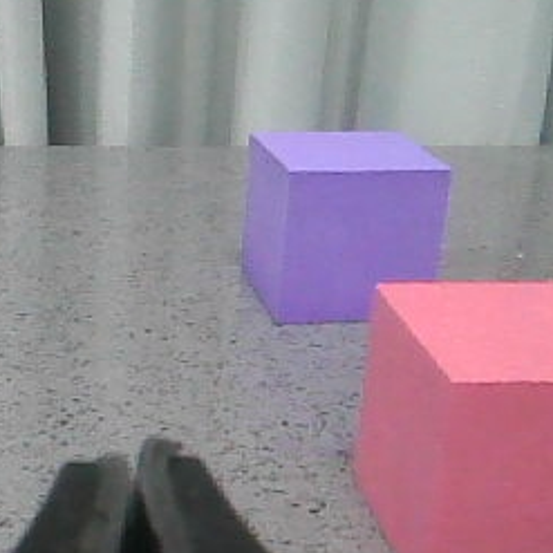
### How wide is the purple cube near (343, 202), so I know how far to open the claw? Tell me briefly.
Probably around 7.9 centimetres.

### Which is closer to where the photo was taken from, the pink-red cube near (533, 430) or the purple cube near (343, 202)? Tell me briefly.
Pretty sure it's the pink-red cube.

